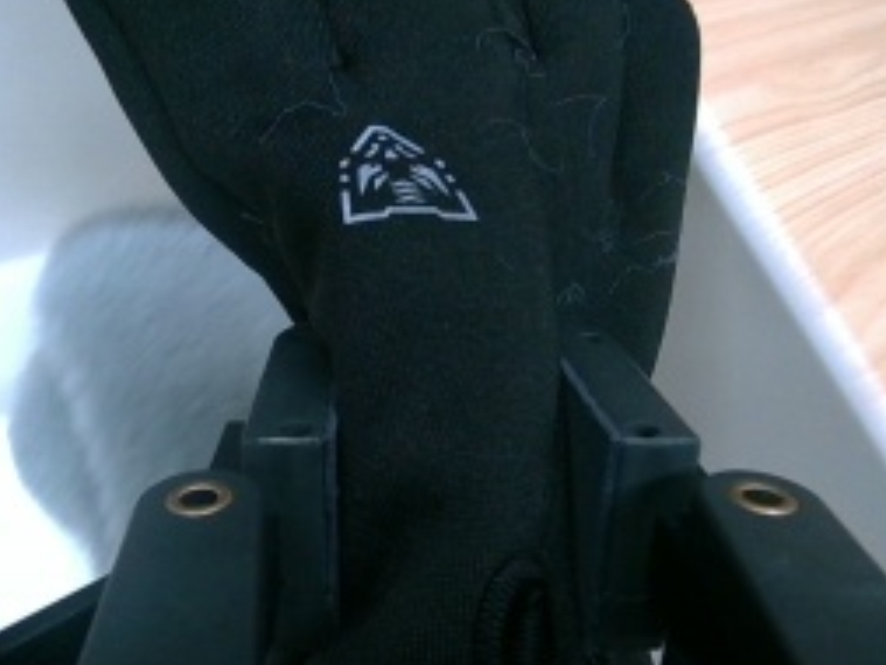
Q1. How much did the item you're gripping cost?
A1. I can't tell its price from the photo.

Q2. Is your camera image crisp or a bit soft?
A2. It's a bit soft and grainy, with fine details blurred.

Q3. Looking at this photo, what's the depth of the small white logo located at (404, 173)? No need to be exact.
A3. 10 cm

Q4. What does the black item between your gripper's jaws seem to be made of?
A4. It seems to be made of a soft, stretchy knit fabric.

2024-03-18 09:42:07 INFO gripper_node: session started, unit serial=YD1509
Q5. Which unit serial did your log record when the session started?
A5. YD1509

